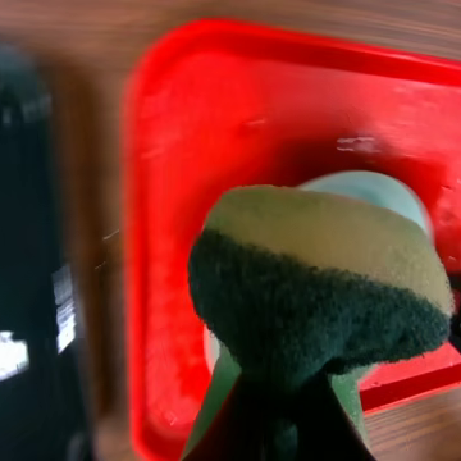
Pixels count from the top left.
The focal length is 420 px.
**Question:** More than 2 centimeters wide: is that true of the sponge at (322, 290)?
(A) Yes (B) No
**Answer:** (A) Yes

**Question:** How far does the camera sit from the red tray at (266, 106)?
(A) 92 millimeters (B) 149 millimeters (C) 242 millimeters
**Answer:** (C) 242 millimeters

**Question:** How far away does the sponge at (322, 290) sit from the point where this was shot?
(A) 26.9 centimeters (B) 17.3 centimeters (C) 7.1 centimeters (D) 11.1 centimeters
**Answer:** (C) 7.1 centimeters

